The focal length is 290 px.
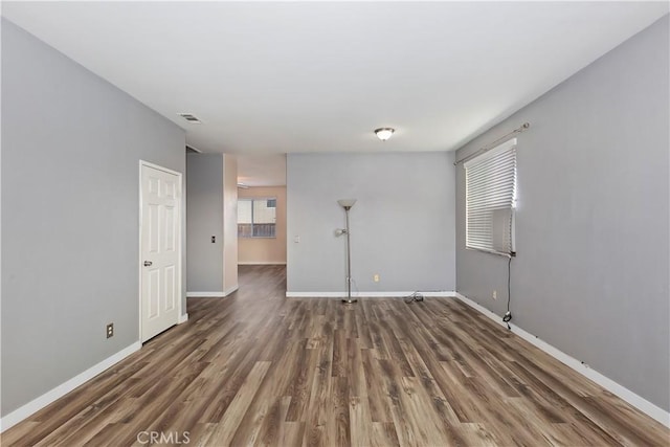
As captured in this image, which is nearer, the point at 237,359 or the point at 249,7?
the point at 249,7

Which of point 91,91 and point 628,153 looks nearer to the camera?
point 628,153

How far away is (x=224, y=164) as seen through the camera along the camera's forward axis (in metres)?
5.54

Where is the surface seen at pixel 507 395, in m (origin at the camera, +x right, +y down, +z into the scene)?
(1.33, 1.32, 2.24)

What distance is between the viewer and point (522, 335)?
3338mm

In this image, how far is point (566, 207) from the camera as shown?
8.99 feet

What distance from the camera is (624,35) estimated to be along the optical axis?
207 cm

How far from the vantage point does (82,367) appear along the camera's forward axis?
2.45m

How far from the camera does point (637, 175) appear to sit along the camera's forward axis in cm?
208

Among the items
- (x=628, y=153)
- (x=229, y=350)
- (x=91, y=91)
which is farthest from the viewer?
(x=229, y=350)

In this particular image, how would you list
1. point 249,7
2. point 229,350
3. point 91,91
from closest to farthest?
1. point 249,7
2. point 91,91
3. point 229,350

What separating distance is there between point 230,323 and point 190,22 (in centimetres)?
341

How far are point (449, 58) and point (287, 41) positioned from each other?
1.28 metres

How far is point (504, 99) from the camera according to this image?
3.12 meters

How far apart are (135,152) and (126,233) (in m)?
0.89

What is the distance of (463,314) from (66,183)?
4.80m

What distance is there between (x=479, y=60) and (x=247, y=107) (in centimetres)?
234

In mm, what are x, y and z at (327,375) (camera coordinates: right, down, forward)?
(-69, 1337, 2553)

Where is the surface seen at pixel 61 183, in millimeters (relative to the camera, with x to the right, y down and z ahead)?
(-2138, -311, 2264)

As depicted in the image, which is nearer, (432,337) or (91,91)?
(91,91)

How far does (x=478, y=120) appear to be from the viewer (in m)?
3.75

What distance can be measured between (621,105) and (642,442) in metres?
2.29

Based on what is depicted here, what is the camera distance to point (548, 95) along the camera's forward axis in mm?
2949
